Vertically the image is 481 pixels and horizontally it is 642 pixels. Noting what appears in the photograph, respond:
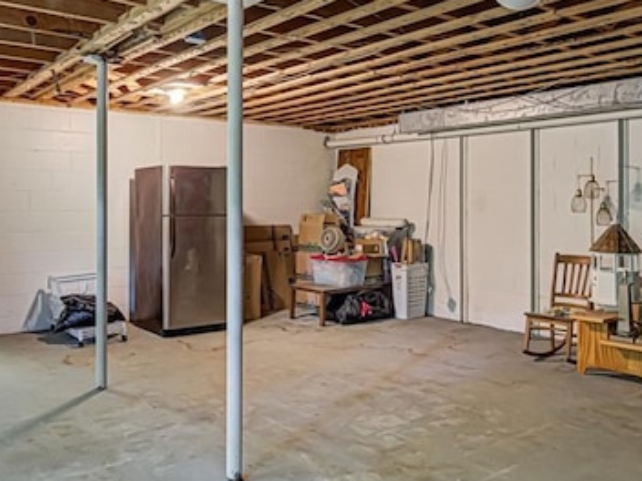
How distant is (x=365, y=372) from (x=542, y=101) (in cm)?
317

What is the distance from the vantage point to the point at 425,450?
3.65 meters

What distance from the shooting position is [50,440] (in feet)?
11.6

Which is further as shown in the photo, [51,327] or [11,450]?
[51,327]

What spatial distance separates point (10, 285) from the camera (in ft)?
20.8

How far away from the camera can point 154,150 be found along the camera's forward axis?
732 centimetres

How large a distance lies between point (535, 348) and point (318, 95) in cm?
321

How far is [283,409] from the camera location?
14.0ft

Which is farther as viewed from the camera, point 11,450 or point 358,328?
point 358,328

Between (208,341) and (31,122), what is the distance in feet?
9.71

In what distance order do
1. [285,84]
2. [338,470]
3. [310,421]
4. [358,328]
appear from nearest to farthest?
[338,470], [310,421], [285,84], [358,328]

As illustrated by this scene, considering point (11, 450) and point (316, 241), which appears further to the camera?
point (316, 241)

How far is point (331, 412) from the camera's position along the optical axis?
4240mm

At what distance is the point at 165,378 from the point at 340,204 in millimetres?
4425

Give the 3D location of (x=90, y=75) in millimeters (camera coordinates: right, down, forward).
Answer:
(-1903, -1361, 5038)

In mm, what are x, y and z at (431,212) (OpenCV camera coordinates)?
(1325, -353, 7998)

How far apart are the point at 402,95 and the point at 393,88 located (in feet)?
1.46

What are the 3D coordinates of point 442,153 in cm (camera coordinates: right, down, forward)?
(143, -105, 785)

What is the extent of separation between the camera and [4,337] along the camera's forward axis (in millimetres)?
6137

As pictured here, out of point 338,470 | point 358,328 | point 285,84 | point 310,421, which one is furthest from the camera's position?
point 358,328

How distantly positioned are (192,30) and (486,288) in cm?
486

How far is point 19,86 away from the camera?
5.59 meters

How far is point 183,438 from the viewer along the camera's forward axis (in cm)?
365
